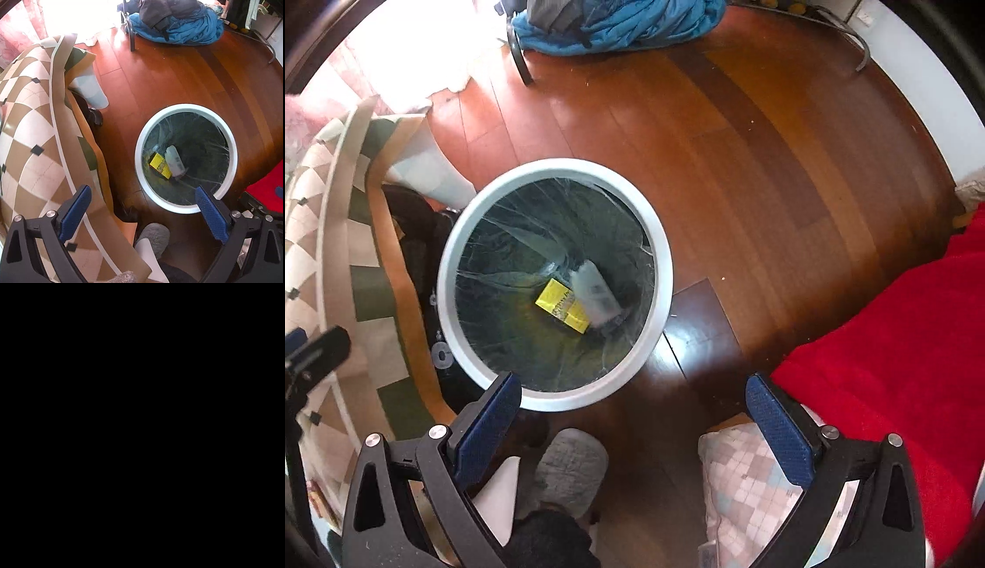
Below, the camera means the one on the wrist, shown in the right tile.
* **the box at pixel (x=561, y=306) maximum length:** 9.5 cm
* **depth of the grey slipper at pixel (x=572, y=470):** 41.3 cm
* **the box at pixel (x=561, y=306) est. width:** 4.9 cm
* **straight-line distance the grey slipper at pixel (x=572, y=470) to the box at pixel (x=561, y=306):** 30.5 cm
